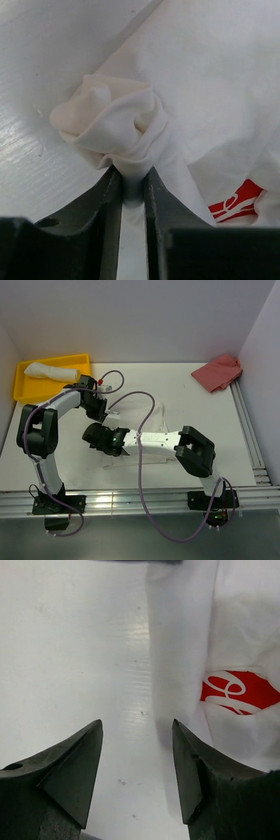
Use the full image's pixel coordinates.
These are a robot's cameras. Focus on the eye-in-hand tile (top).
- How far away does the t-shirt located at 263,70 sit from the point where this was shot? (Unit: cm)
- 17.6 cm.
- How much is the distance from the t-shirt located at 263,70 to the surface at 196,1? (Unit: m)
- 0.064 m.
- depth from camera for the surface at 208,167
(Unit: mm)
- 196 mm.
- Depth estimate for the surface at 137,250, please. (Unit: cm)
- 22.7 cm.
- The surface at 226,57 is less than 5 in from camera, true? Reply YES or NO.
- NO.
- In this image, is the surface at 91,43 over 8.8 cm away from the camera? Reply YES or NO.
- YES.
